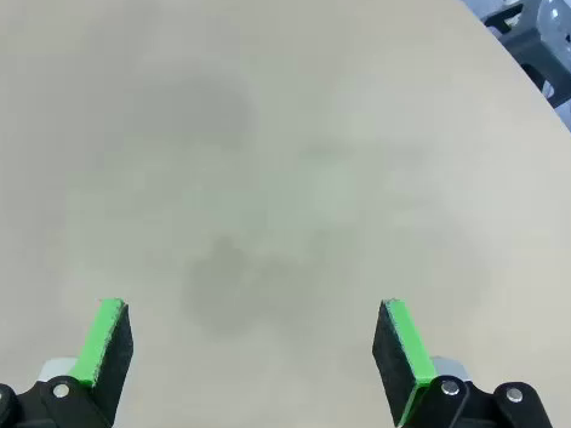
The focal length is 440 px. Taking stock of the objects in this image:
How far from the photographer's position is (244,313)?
0.858ft

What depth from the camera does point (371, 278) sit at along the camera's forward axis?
0.937ft

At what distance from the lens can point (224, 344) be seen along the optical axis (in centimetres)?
25.7

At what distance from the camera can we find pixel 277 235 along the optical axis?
0.27 metres

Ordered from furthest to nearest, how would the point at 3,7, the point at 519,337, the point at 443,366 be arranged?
1. the point at 519,337
2. the point at 3,7
3. the point at 443,366

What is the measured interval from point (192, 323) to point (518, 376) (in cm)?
27.0

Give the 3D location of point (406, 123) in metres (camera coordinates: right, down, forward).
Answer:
(0.087, -0.065, 0.302)

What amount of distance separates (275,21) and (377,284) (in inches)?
7.53

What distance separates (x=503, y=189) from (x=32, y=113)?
1.135 ft

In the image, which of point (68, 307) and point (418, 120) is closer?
point (68, 307)

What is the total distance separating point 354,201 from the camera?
0.940 feet

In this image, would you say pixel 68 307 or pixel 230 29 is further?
pixel 230 29

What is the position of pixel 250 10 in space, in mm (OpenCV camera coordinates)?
(-23, -139, 277)

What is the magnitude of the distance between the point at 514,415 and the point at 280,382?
0.651 feet

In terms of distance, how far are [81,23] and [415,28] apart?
9.66 inches

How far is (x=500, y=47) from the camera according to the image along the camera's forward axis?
0.34 metres

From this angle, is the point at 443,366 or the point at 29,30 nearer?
the point at 443,366

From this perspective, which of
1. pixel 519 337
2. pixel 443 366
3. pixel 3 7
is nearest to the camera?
pixel 443 366

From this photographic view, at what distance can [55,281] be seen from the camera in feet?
0.76

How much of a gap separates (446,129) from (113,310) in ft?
0.90

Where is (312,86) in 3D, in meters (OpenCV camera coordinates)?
(0.018, -0.085, 0.284)

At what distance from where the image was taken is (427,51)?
0.31 m

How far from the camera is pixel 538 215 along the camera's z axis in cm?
33.3
